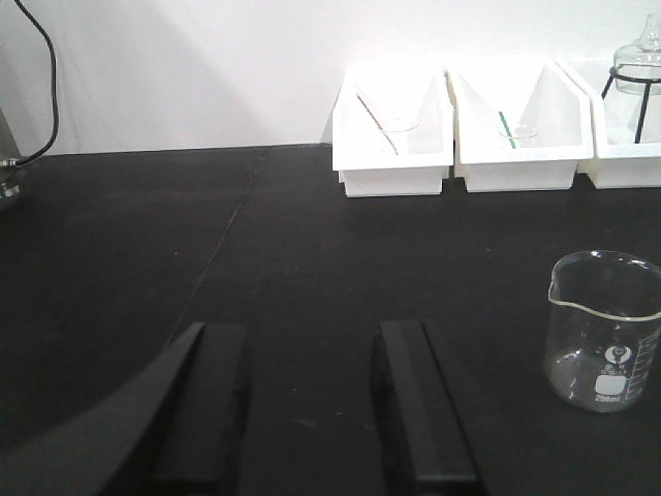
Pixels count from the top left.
<question>What's the range from the camera to the spot at column 493, row 304 (metres)?</question>
<answer>0.468 meters.</answer>
<question>Estimate the camera's range to the spot at column 40, row 213. (in metres)</question>
<answer>0.733 meters.</answer>
<question>What distance is the spot at column 245, row 129 from the camera at (metres)?</question>
<answer>0.868 meters.</answer>
<question>Where along the depth axis is the spot at column 399, row 25, counting from the camera (metres)?</question>
<answer>0.776 meters.</answer>
